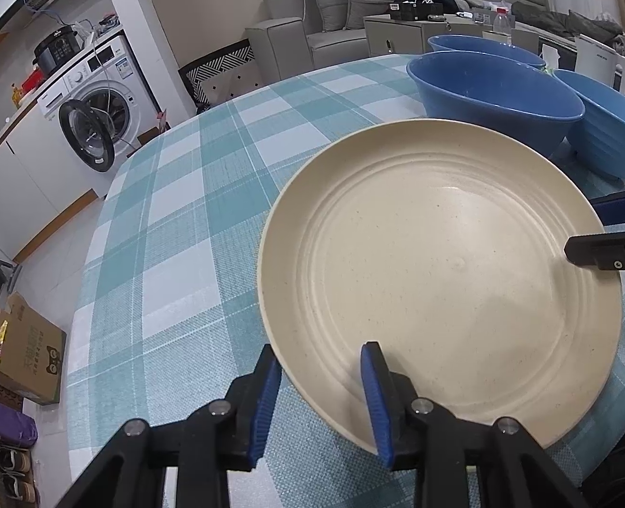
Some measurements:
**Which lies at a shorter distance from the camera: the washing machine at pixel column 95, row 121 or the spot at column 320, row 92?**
the spot at column 320, row 92

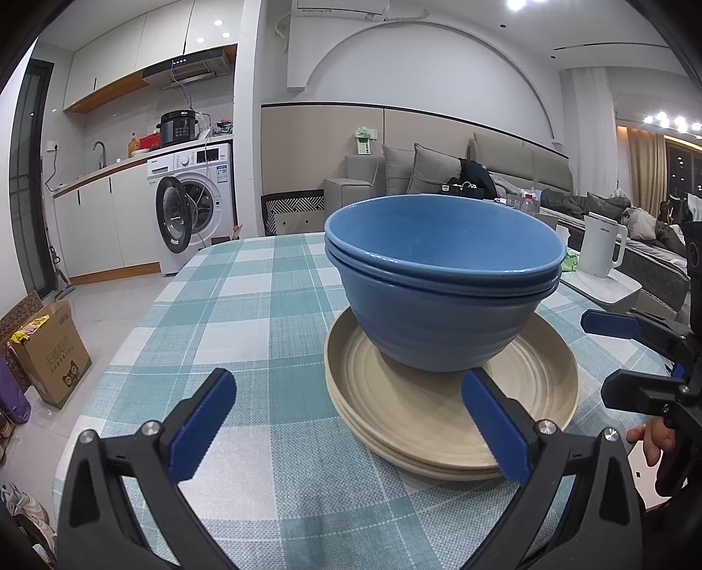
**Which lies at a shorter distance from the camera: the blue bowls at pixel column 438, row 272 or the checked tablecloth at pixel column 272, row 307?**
the blue bowls

